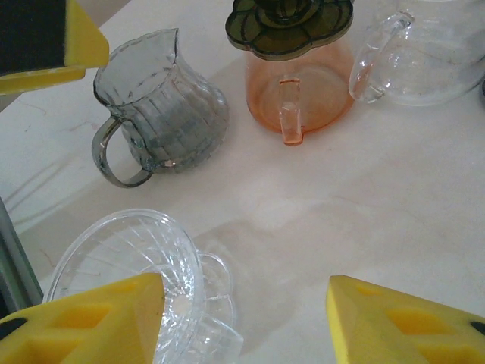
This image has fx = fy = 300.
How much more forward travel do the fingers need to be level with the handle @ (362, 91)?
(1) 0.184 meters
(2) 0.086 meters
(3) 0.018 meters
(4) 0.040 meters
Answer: (1)
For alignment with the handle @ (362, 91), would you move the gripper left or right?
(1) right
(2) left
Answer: (1)
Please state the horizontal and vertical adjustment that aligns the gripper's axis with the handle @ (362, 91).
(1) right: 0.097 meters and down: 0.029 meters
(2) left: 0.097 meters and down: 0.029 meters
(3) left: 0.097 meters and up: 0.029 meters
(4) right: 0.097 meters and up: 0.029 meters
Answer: (4)
